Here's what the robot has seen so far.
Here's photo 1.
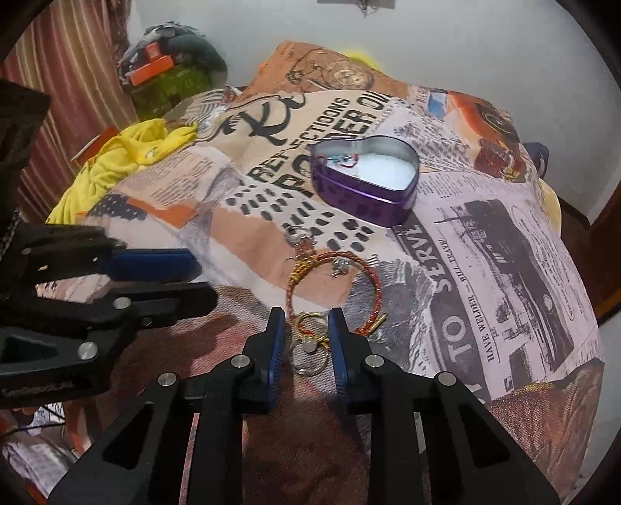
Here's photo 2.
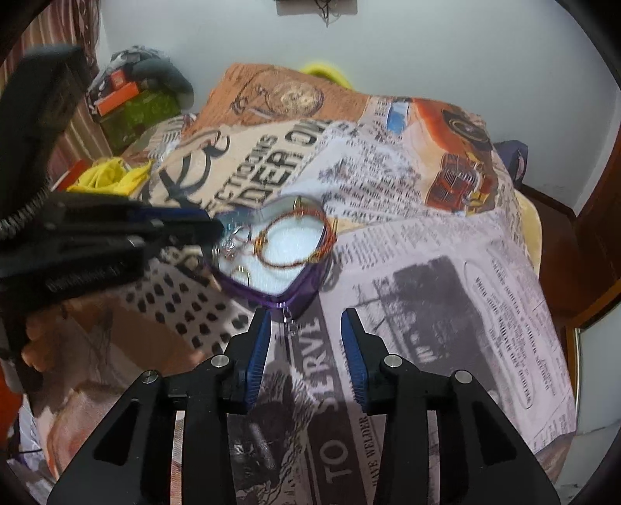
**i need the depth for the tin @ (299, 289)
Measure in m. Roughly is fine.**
~0.15 metres

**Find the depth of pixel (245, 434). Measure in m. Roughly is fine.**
~0.11 metres

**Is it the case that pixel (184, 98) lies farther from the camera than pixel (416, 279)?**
yes

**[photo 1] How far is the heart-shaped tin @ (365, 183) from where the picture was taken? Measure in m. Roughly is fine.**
~0.16 metres

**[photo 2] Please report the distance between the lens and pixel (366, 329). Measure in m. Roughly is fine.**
~0.15 metres

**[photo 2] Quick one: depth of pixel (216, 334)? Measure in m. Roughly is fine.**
~0.15 metres

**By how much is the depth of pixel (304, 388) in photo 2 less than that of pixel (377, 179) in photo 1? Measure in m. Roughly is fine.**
0.05 metres

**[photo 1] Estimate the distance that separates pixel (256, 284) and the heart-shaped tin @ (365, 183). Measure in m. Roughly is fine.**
~0.10 metres

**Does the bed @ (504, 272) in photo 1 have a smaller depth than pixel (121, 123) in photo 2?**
yes

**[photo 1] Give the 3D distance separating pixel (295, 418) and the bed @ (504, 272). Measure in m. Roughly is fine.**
~0.17 metres

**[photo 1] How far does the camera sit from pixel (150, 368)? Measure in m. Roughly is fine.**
~0.10 metres

